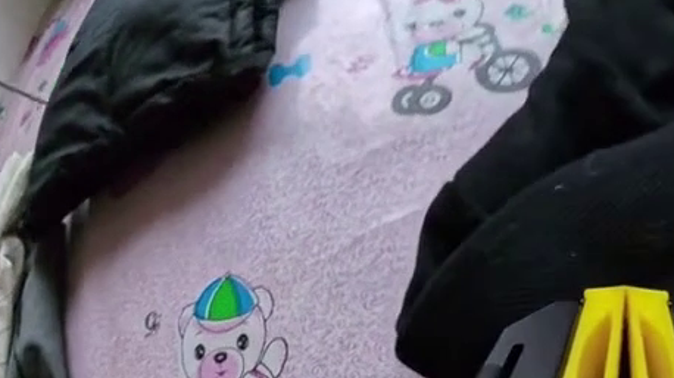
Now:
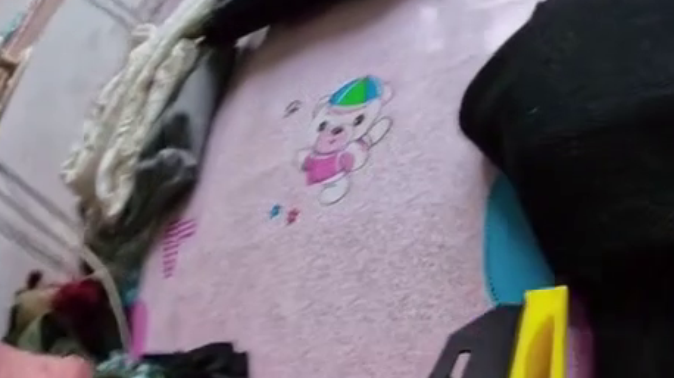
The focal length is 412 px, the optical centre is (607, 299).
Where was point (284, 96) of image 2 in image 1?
[136, 304]
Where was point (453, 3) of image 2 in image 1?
[307, 155]
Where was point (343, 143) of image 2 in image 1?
[236, 375]
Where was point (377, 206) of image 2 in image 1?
out of view
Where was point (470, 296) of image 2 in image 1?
out of view
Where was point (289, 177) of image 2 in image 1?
out of view
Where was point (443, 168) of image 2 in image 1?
out of view
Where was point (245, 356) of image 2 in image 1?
out of view
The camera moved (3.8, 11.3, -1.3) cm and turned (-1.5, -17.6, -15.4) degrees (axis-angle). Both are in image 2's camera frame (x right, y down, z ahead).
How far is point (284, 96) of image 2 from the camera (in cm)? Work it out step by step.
Match in image 1: (136, 304)
Lens distortion: too large to triangulate
Depth by eye ≈ 31.2 cm
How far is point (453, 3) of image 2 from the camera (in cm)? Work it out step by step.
Match in image 1: (307, 155)
Lens distortion: too large to triangulate
Depth by eye ≈ 30.1 cm
